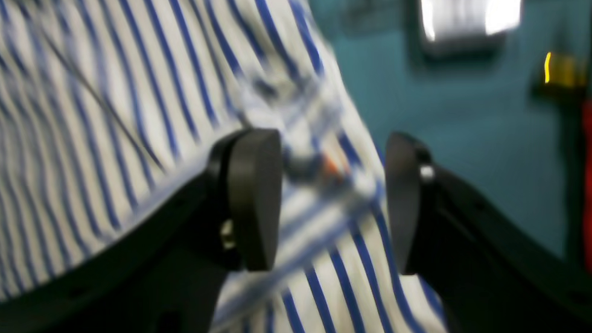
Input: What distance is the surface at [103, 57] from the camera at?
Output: 260 mm
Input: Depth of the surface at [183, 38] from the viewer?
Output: 235 mm
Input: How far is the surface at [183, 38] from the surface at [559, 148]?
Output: 239 mm
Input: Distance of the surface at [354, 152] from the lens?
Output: 190 mm
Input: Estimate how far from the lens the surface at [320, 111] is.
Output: 199 mm
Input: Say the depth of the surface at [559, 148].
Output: 159 mm
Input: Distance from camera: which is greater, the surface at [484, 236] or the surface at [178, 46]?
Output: the surface at [178, 46]
